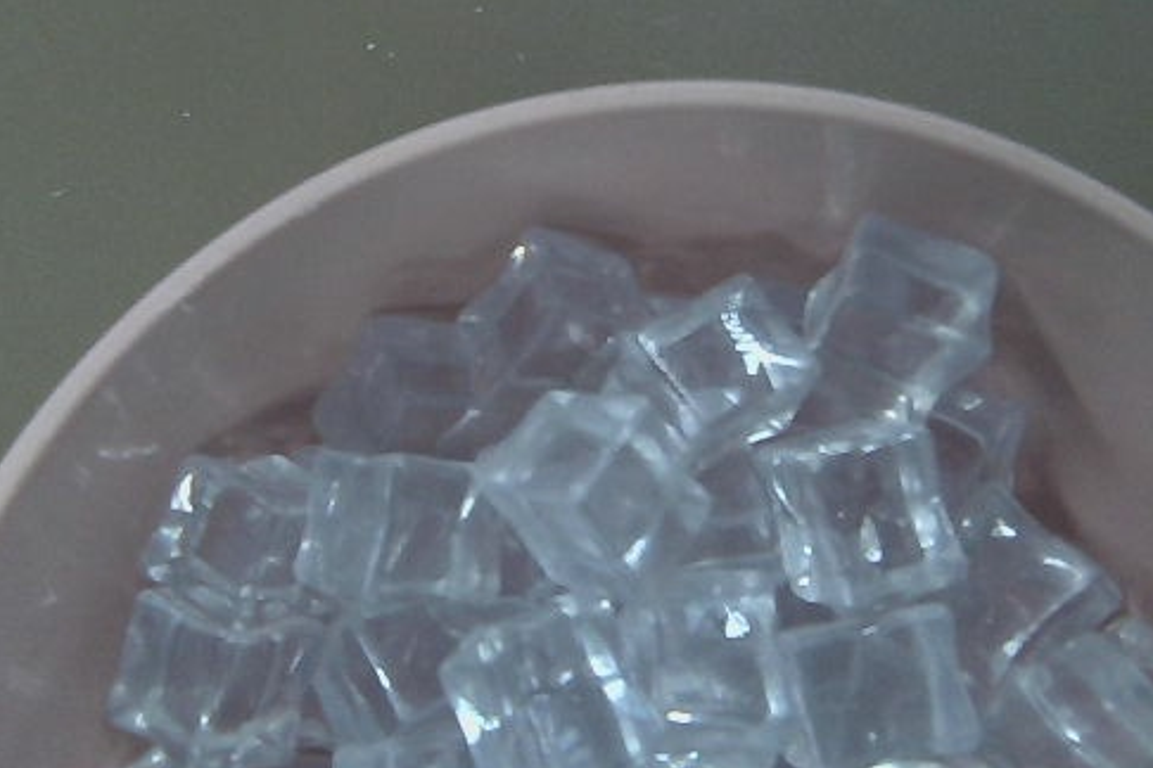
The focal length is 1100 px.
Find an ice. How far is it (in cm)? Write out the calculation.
Pixel: (864, 527)
Edges: (840, 431), (883, 601)
Size in pixels = √((883 - 840)² + (601 - 431)²) = 175 px
True size ≈ 2.6 cm
Depth = focal length · true size / size in pixels = 1100 · 2.6 / 175 = 16.3 cm
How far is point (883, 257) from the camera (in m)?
0.157
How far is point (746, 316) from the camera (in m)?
0.161
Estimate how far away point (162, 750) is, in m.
0.163
